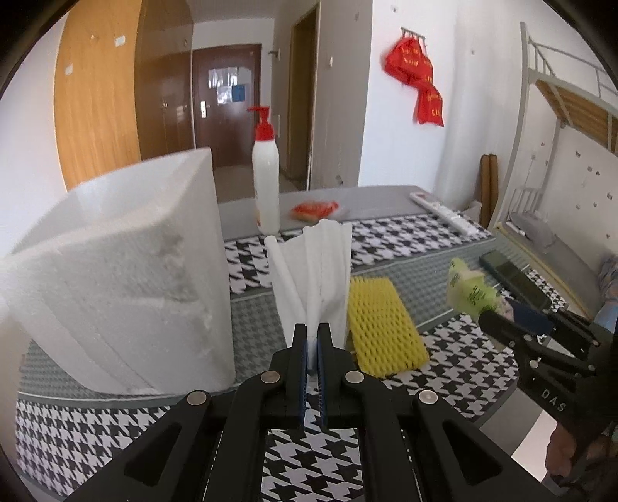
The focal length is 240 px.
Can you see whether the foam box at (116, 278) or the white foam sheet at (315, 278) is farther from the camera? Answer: The white foam sheet is the more distant one.
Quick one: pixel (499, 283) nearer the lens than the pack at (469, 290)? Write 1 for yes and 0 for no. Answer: 0
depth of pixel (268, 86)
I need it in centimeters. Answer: The camera is 276.5 cm from pixel (268, 86).
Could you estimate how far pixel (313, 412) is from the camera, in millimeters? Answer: The camera is 169 mm from pixel (313, 412).
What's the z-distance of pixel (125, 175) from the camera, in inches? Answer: 6.9 in.
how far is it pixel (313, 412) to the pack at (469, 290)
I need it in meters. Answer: Close to 0.158 m.
